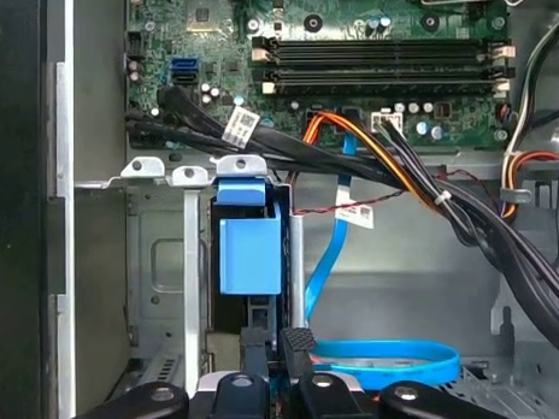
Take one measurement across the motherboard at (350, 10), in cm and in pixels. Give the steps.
True span ≈ 24.2 cm
Edges: (129, 10), (506, 10)
Span in the image = 506 − 129 = 377 px
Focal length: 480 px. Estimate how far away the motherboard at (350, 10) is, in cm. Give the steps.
Depth = focal length × true span / span in the image = 480 × 24.2 / 377 = 30.8 cm
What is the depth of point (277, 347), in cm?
16.0
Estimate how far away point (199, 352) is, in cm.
16.9
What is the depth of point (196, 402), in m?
0.110
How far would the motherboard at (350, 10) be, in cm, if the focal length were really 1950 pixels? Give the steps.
Depth = focal length × true span / span in the image = 1950 × 24.2 / 377 = 125.2 cm
